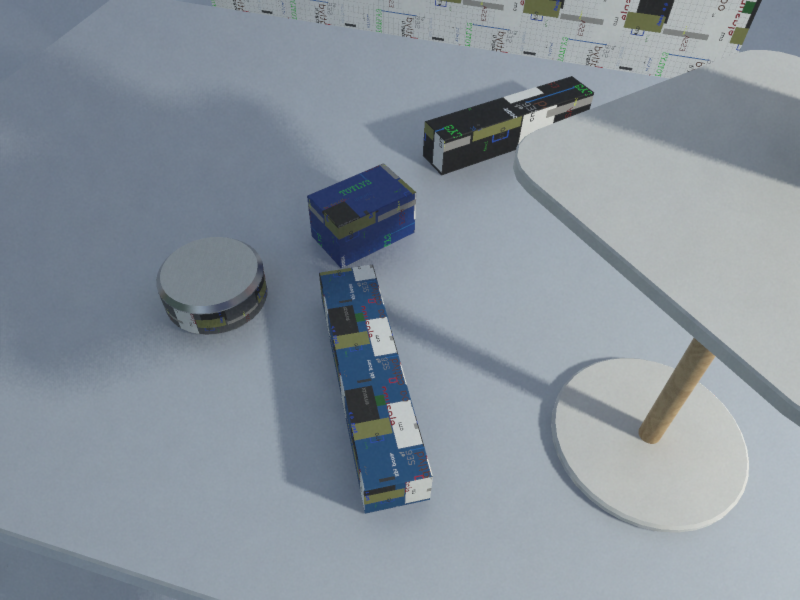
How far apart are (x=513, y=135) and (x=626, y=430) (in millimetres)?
342

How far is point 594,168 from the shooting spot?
29.5cm

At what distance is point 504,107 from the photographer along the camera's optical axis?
665mm

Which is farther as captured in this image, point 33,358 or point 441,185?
point 441,185

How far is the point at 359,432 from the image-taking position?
42.3 cm

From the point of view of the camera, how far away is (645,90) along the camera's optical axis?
340 mm

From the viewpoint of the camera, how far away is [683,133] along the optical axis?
0.32 m

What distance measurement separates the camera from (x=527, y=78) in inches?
30.92

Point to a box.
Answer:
(500, 124)

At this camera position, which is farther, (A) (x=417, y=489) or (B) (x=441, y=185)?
(B) (x=441, y=185)

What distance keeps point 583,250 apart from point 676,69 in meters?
0.61

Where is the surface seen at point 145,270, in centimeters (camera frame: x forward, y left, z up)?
(56.4, 22.4, 2.6)

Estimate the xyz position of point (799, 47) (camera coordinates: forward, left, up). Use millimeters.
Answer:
(2261, -1410, 891)

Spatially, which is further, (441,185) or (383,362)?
(441,185)

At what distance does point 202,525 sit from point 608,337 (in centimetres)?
33.8

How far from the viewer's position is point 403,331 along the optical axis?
525 millimetres

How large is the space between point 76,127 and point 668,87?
24.32 inches

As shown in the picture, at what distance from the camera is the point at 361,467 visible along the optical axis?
16.00 inches
